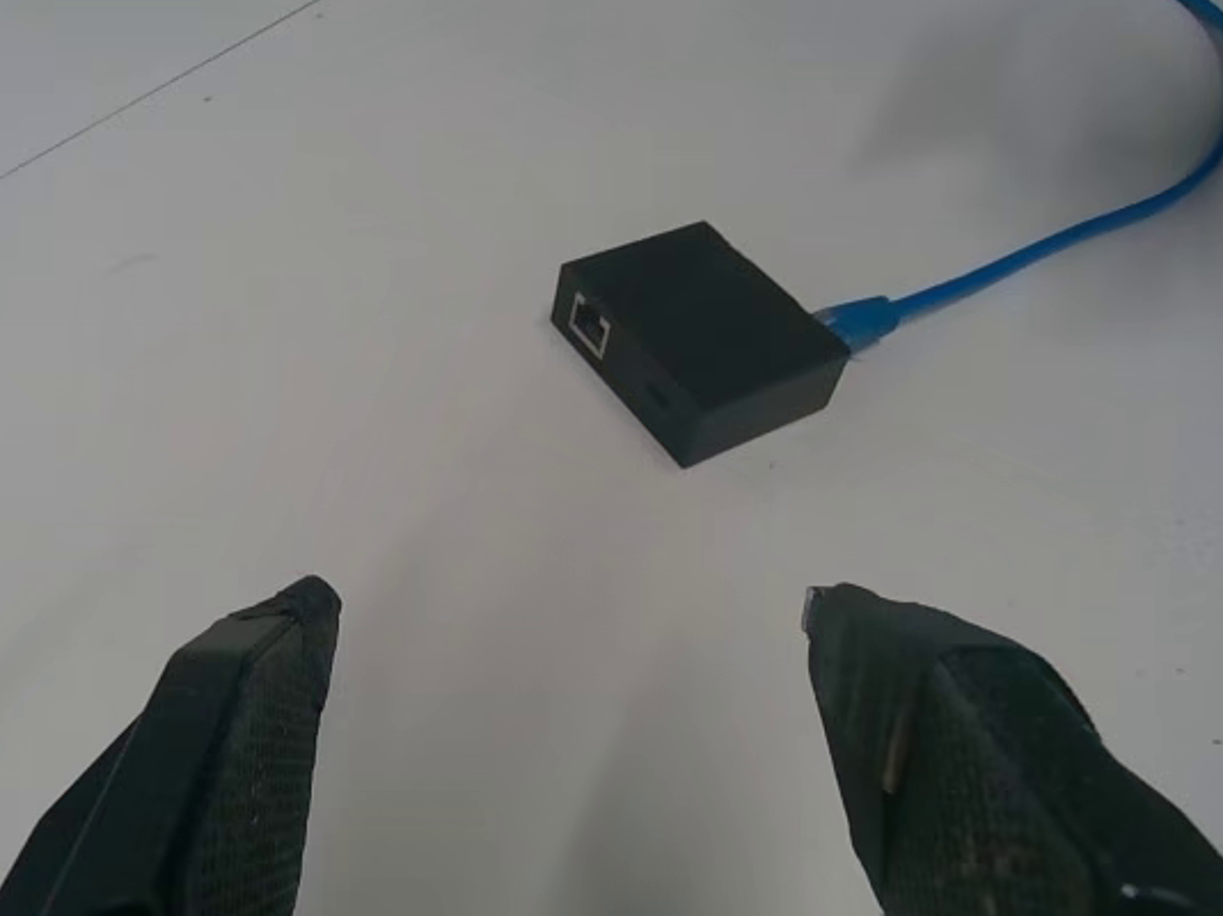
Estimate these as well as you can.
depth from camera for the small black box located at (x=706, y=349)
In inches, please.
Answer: ~7.9 inches.
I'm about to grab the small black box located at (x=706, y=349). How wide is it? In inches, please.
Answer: ~2.3 inches.
